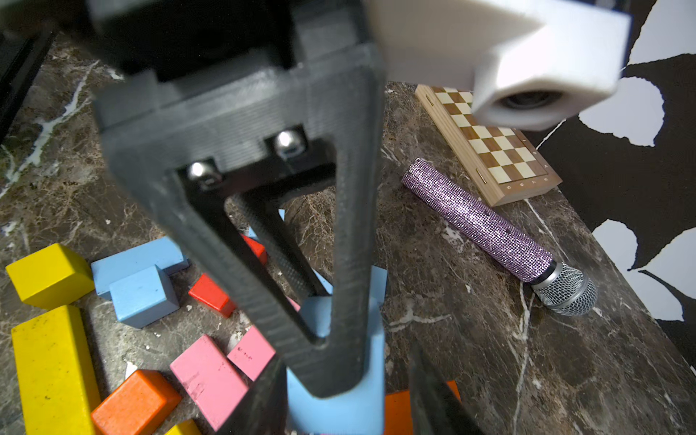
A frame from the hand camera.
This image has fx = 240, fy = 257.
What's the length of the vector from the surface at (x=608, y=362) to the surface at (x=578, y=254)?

13.1 centimeters

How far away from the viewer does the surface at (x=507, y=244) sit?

27.3 centimeters

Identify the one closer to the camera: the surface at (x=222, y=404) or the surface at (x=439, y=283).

The surface at (x=222, y=404)

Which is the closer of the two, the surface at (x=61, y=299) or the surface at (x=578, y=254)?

The surface at (x=61, y=299)

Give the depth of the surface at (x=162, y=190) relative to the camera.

5.4 centimeters

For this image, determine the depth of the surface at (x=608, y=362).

27.2 centimeters

